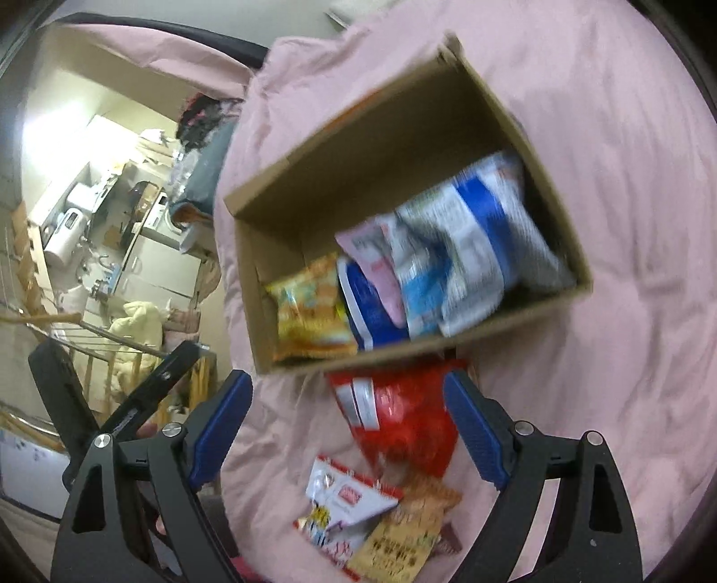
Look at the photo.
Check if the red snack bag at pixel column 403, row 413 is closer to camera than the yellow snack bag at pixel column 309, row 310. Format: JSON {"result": true}
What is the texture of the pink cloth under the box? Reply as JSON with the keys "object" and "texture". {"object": "pink cloth", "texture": "soft and wrinkled"}
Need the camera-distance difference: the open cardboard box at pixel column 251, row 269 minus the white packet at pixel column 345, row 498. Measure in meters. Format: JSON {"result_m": 0.102}
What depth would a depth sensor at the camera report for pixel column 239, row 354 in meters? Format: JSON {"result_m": 0.446}
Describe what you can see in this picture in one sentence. An open cardboard box holding several colourful packets sits on a wrinkled pink cloth, with more packets lying in front of it between my gripper's fingers and a cluttered room to the left.
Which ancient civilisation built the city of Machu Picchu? Machu Picchu was built by the Inca.
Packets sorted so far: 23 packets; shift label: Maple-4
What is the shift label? The shift label is Maple-4.
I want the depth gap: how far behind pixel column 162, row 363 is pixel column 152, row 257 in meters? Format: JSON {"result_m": 1.976}
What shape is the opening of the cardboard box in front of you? Roughly rectangular
